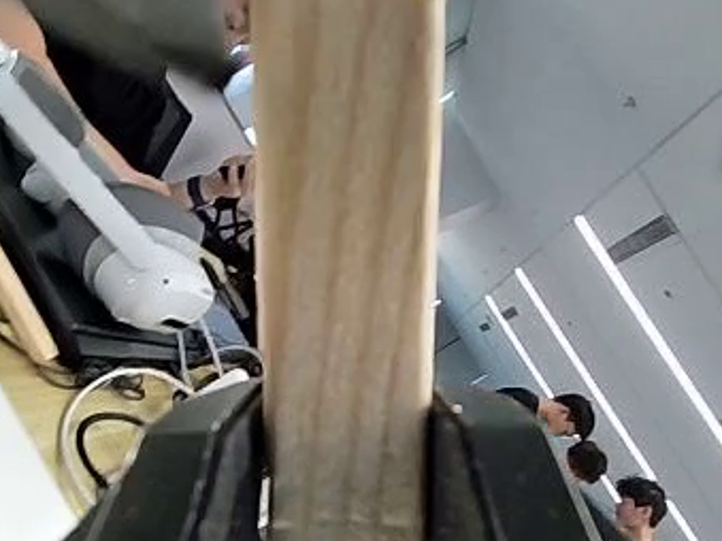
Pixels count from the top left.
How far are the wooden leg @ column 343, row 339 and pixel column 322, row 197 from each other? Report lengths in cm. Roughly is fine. 2cm
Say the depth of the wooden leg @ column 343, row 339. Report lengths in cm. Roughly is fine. 9cm
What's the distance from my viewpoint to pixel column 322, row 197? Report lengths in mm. 87mm
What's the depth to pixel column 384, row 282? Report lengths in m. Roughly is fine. 0.09m
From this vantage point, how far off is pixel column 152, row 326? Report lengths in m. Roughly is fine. 0.59m
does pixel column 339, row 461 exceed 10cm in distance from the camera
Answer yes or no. no
